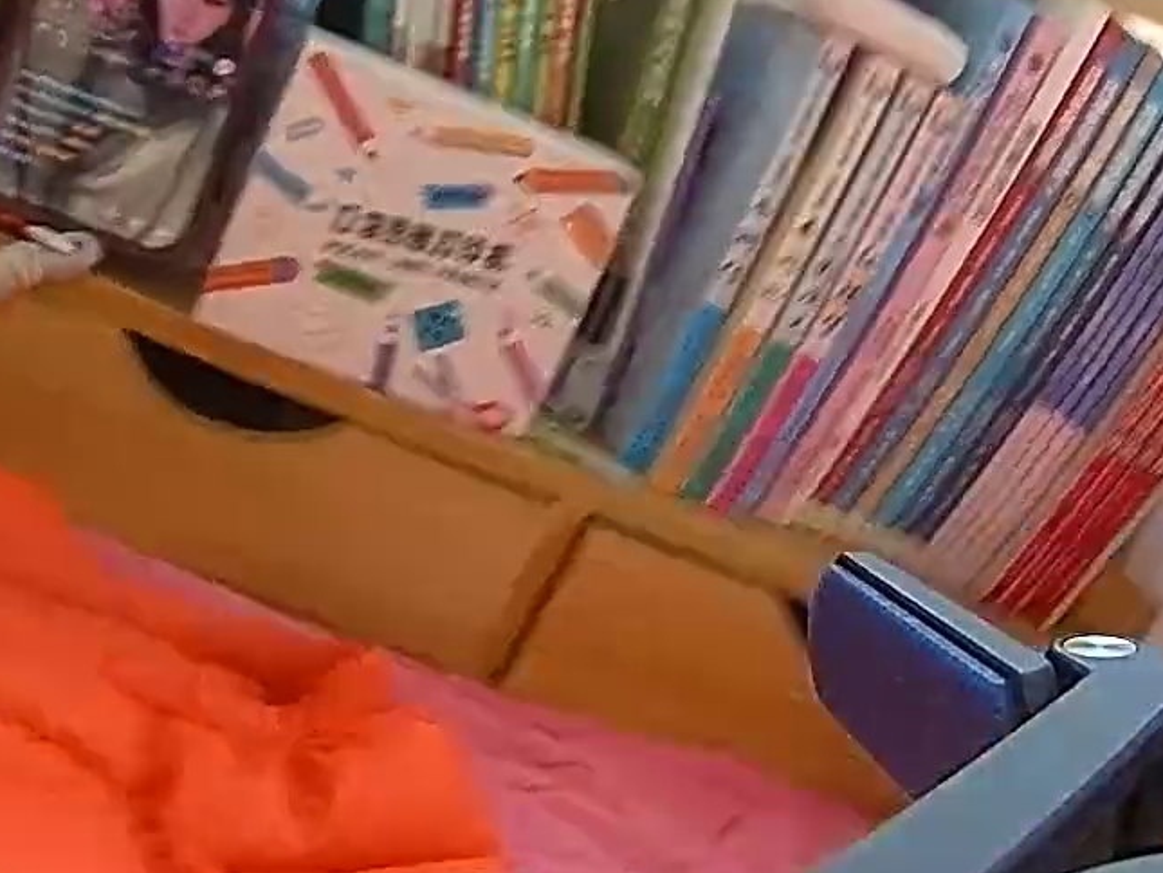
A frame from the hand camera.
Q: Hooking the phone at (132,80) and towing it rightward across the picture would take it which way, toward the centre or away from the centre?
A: Toward the centre.
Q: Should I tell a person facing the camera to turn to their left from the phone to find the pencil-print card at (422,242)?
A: Yes.
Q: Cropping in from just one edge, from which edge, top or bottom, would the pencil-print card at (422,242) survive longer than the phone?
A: Top.
